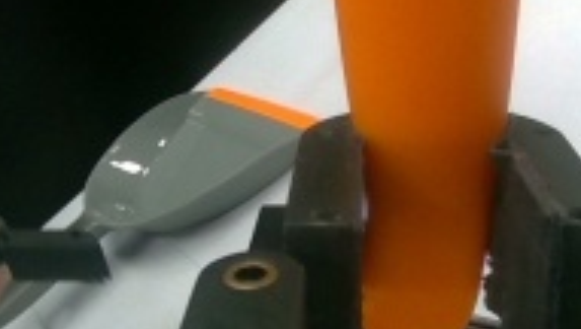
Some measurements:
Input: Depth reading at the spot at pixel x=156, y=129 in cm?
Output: 58.1 centimetres
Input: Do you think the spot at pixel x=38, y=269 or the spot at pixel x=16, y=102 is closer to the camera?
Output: the spot at pixel x=38, y=269
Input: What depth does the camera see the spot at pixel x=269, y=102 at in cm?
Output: 52.3 centimetres
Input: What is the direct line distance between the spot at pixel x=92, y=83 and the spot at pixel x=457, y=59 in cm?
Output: 104.5 centimetres
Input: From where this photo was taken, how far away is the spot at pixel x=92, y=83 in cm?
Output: 106.9 centimetres
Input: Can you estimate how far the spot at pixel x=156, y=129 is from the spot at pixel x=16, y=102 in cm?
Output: 52.7 centimetres
